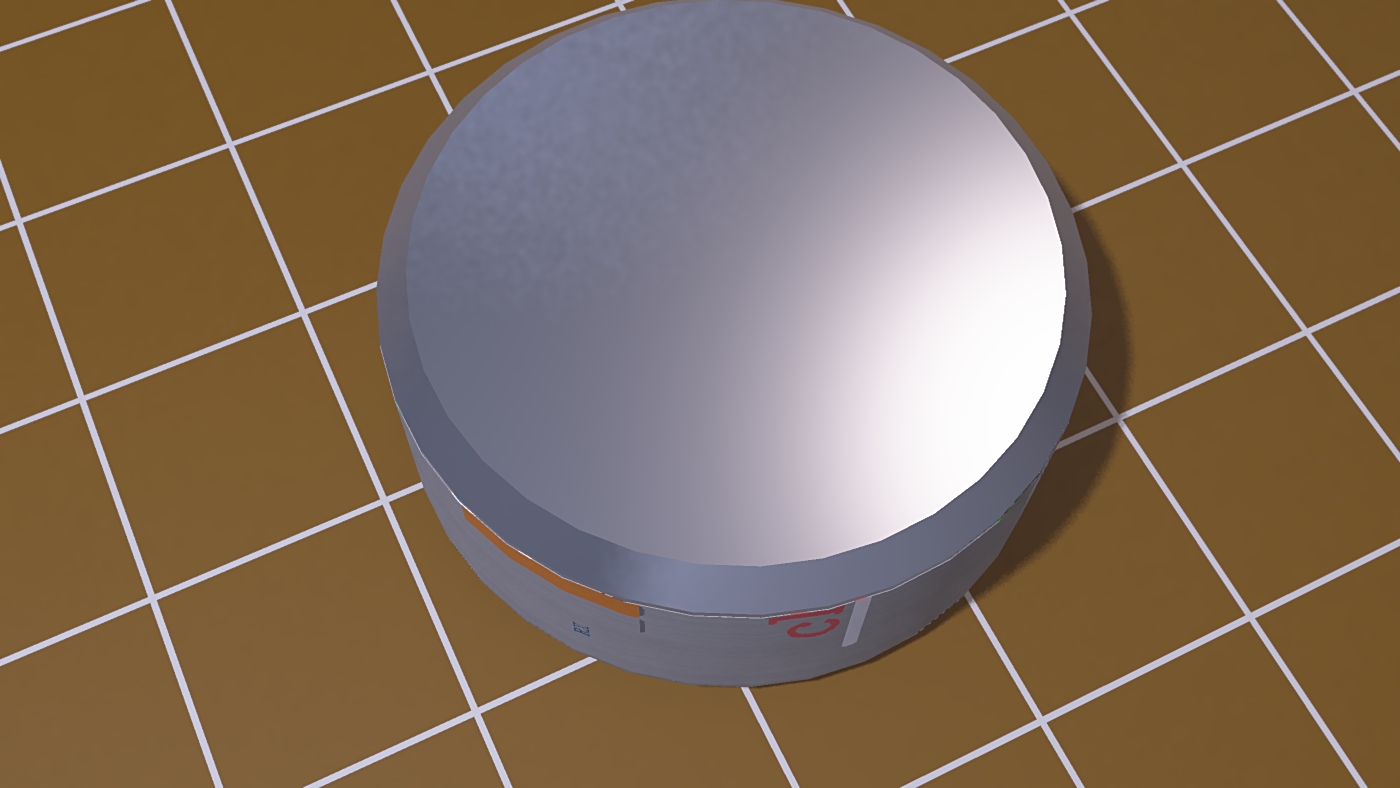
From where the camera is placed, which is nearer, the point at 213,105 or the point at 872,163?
the point at 872,163

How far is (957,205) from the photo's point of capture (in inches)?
7.59

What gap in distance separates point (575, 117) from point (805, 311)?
0.126 feet

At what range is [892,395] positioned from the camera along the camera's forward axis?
181 millimetres

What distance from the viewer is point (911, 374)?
0.598 ft

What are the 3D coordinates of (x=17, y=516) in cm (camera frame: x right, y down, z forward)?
(-8.9, 1.6, 21.0)

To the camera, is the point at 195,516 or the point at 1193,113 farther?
the point at 1193,113

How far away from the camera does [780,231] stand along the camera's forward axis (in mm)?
191

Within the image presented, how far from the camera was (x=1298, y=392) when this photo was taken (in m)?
0.222

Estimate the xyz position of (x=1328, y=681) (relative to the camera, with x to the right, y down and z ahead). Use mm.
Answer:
(79, 36, 203)

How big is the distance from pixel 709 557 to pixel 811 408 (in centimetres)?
2.1

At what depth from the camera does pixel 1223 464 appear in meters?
0.217

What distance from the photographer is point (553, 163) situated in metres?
0.194

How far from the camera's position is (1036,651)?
0.671ft

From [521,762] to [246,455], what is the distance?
56 millimetres

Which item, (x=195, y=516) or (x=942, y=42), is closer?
(x=195, y=516)

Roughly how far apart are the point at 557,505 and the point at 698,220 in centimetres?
4.0
